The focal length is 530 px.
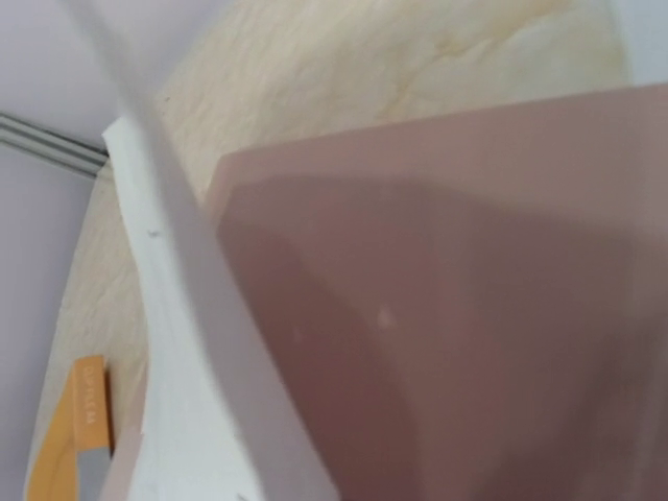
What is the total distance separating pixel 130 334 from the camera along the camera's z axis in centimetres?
34.7

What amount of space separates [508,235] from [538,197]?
0.01m

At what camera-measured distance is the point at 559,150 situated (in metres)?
0.12

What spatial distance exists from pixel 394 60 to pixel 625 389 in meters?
0.14

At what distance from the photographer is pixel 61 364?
1.750ft

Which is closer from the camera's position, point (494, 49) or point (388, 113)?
point (494, 49)

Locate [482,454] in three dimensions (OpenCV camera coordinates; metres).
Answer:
(0.034, 0.045, 0.111)

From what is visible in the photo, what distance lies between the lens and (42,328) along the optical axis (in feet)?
2.16

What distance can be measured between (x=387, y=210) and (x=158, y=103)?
418 millimetres

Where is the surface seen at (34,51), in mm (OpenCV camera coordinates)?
(-339, -230, 546)

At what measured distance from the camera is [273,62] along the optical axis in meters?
0.29

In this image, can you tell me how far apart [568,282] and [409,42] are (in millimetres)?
115

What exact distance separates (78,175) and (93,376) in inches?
18.96

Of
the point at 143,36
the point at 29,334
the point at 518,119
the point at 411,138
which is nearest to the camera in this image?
the point at 518,119

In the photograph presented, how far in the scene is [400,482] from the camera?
0.12 m

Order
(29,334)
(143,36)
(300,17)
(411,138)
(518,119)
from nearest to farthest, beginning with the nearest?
(518,119), (411,138), (300,17), (143,36), (29,334)

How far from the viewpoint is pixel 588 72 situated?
11.9 centimetres

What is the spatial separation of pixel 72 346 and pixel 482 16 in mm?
493

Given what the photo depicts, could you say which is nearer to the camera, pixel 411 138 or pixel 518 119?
pixel 518 119

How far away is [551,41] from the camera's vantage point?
13.2 centimetres

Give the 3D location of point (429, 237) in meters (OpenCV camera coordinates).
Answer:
(0.028, -0.004, 0.148)

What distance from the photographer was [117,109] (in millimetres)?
640

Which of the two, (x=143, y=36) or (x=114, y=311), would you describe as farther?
(x=143, y=36)
